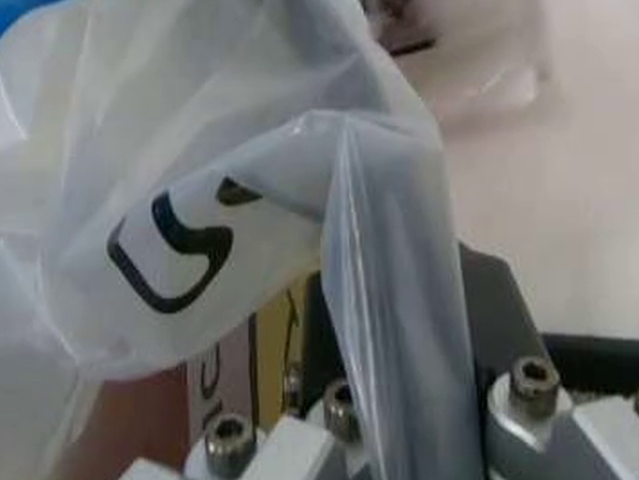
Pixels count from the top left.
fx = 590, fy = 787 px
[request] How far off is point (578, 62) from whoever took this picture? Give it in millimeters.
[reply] 354 mm
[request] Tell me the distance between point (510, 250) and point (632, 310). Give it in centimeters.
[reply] 9.8 cm
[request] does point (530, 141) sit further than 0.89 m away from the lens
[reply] no
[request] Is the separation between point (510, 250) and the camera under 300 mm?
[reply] no
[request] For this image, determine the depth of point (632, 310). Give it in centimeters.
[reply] 43.8 cm
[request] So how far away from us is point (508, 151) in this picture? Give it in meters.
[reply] 0.404 m
